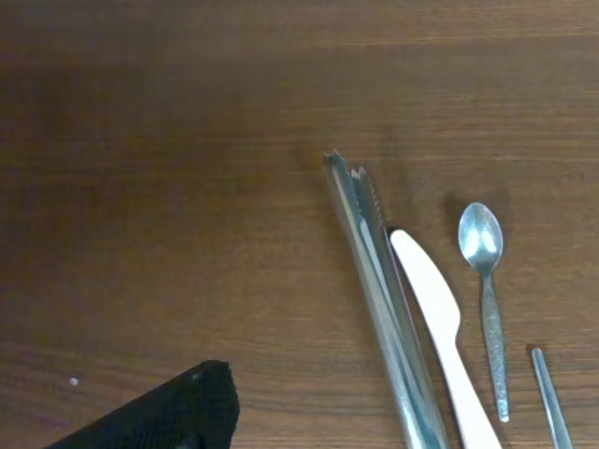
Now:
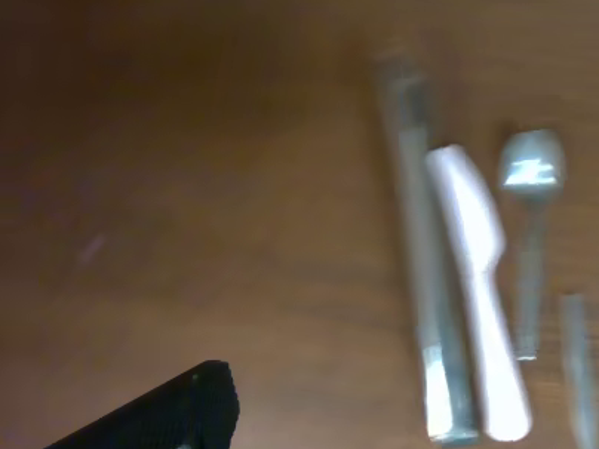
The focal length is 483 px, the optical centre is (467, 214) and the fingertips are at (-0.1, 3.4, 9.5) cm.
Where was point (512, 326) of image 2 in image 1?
[484, 391]
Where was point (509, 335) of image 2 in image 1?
[483, 400]
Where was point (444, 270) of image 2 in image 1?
[415, 344]
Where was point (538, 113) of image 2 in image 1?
[474, 185]
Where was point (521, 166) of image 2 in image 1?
[466, 238]
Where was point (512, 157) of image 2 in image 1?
[456, 231]
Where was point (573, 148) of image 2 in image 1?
[511, 212]
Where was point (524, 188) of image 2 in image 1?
[473, 258]
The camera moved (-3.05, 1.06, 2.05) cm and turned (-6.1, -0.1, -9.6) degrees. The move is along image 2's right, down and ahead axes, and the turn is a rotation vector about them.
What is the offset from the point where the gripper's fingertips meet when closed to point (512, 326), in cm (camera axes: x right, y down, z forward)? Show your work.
In image 1: (484, 391)
Lens distortion: small
With the camera's turn undone = (484, 391) rotated by (6.1, 0.1, 9.6) degrees = (460, 335)
Shift in x = 460 − 512 = -52 px
Pixels from centre = 460 − 467 = -7 px
Depth = (focal length × move right − pixels from centre × move ahead) / shift = (483 × (-3.05) − (-7) × 2.05) / (-52) = (-1473.15 − (-14.35)) / (-52) = -1458.8 / (-52) = 28.1 cm
Right of the camera = (x − centre x) × depth / focal length = (512 − 467) × 28.1 / 483 = 2.6 cm
Down from the camera = (y − centre y) × depth / focal length = (326 − 214) × 28.1 / 483 = 6.5 cm
From the fingertips = (right, down, depth) − fingertips = (2.6, 6.5, 28.1) − (-0.1, 3.4, 9.5) = (2.7, 3.1, 18.6) cm
If I closed now, would that point be between the fingertips? no
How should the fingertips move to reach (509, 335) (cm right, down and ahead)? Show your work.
In image 1: (483, 400)
Lens distortion: small
With the camera's turn undone = (483, 400) rotated by (6.1, 0.1, 9.6) degrees = (457, 343)
Shift in x = 457 − 509 = -52 px
Pixels from centre = 457 − 467 = -10 px
Depth = (focal length × move right − pixels from centre × move ahead) / shift = (483 × (-3.05) − (-10) × 2.05) / (-52) = (-1473.15 − (-20.5)) / (-52) = -1452.65 / (-52) = 27.9 cm
Right of the camera = (x − centre x) × depth / focal length = (509 − 467) × 27.9 / 483 = 2.4 cm
Down from the camera = (y − centre y) × depth / focal length = (335 − 214) × 27.9 / 483 = 7.0 cm
From the fingertips = (right, down, depth) − fingertips = (2.4, 7.0, 27.9) − (-0.1, 3.4, 9.5) = (2.5, 3.6, 18.4) cm
If I closed now, would that point be between the fingertips? no
